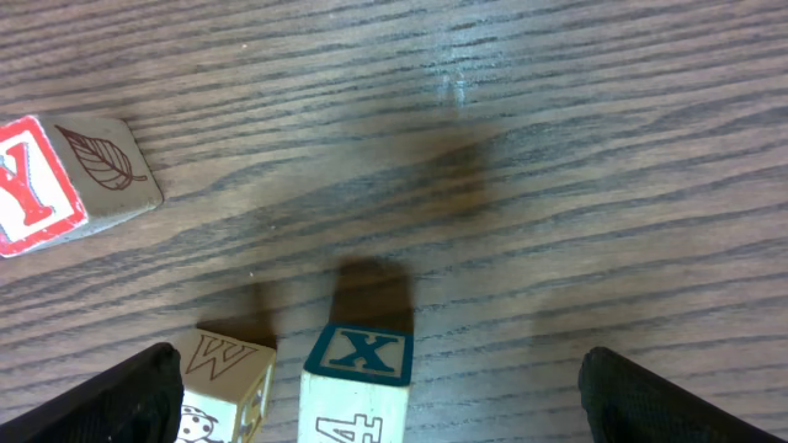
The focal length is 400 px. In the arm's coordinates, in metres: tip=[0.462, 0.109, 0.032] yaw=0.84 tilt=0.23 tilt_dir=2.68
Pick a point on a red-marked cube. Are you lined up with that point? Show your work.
Red-marked cube: pixel (78, 183)
Spot straight below the gripper: (397, 303)
Offset right in the picture ≈ -0.083 m
Offset up in the picture ≈ 0.041 m
Picture right, in the arm's axes = (cos(yaw), sin(yaw)) = (cos(0.84), sin(0.84)) = (0.667, 0.745)
Picture up, in the arm's axes = (-sin(yaw), cos(yaw)) = (-0.745, 0.667)
Move = offset right * picture right + offset up * picture up = -0.083 * (0.667, 0.745) + 0.041 * (-0.745, 0.667) = (-0.086, -0.034) m
Goal = tip + move = (0.462, 0.109) + (-0.086, -0.034) = (0.376, 0.075) m
Distance to move = sqrt((-0.086)^2 + (-0.034)^2) = 0.092 m
Lined up (within 0.02 m)? 0.092 >= 0.02, so no
